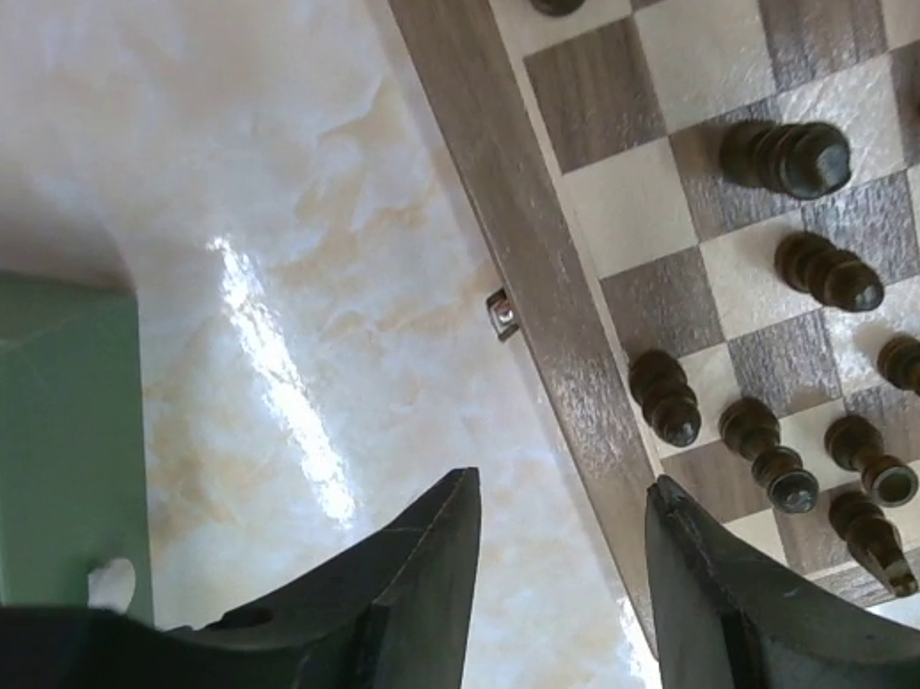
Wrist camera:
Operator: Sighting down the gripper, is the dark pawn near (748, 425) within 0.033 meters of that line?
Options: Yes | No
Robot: No
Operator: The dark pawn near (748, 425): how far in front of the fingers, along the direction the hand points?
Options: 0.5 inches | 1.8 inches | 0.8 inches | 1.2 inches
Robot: 1.8 inches
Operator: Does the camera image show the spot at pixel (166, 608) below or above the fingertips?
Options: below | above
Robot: below
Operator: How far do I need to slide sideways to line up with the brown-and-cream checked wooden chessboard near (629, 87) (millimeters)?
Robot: right: 18 millimeters
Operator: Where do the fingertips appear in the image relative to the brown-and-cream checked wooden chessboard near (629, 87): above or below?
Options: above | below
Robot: below
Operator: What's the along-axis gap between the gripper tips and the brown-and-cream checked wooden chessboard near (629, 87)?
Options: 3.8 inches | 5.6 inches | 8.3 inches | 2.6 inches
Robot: 3.8 inches
